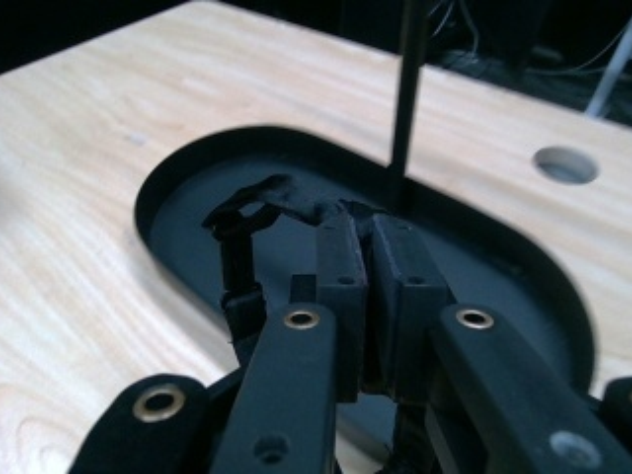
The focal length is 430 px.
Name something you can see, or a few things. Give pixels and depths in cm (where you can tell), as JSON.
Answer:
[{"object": "post", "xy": [407, 97], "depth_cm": 23.1}, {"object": "black strap", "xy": [245, 224]}, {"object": "black tray", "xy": [176, 228], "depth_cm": 30.7}]

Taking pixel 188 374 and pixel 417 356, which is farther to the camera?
pixel 188 374

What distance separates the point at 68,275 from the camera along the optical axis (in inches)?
11.24

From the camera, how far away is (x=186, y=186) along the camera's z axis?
33.8 centimetres

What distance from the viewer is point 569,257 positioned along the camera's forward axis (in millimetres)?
277

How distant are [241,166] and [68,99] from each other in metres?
0.229

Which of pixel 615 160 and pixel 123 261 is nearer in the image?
pixel 123 261

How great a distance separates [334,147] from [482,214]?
0.118 meters

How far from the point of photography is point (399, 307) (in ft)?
0.253

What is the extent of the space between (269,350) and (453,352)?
28 mm

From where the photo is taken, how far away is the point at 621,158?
345 mm

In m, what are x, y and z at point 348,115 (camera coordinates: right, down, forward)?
(0.031, -0.114, 0.403)

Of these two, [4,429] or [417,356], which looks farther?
[4,429]

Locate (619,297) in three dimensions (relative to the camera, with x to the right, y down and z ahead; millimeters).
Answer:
(185, 37, 255)

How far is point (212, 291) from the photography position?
0.883 feet

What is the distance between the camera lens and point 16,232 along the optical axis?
316mm

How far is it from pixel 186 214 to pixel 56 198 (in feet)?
0.366

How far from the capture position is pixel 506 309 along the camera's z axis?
25.1 centimetres
